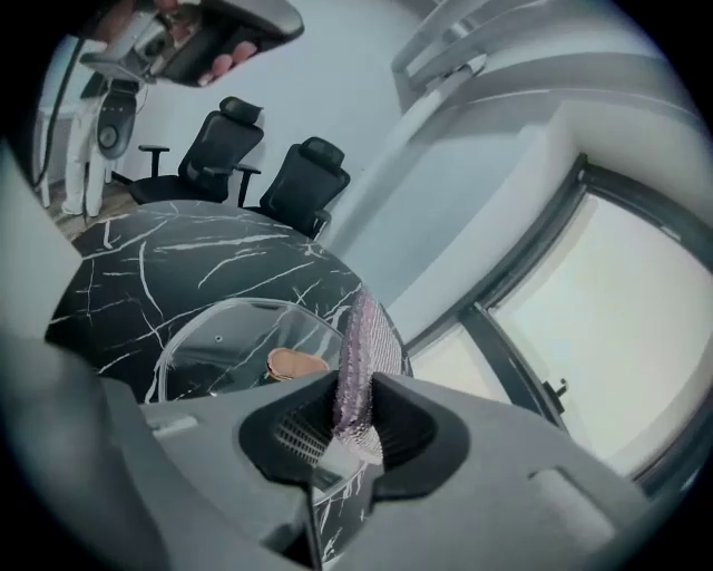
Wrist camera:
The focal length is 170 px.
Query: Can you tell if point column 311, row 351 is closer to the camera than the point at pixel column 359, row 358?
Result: No
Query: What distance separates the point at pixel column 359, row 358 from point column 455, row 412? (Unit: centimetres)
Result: Roughly 6.2 cm in a straight line.
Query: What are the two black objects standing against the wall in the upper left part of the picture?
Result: They are black office chairs.
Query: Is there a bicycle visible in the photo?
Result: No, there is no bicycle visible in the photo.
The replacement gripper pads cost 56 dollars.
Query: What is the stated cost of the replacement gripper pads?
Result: 56 dollars
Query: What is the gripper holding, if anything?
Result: The gripper is holding a thin, textured item that is pinkish-purple and whitish in colour.
